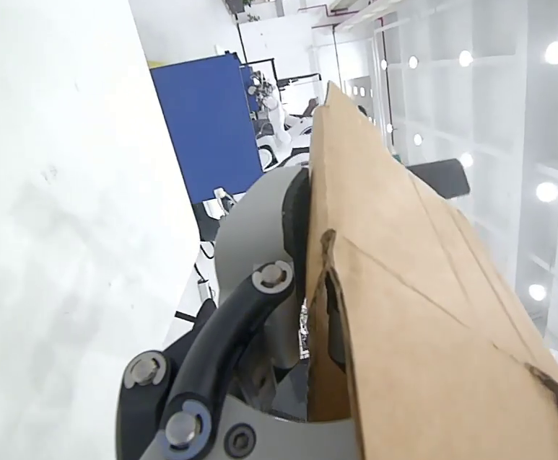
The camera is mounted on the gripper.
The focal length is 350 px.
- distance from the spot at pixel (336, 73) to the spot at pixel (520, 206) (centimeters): 481.2
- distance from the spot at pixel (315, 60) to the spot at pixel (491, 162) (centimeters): 427.8
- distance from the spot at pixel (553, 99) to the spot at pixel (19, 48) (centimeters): 712.2
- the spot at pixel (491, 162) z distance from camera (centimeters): 621.7
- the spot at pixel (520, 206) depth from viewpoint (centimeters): 581.1
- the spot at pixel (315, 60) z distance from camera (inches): 288.3
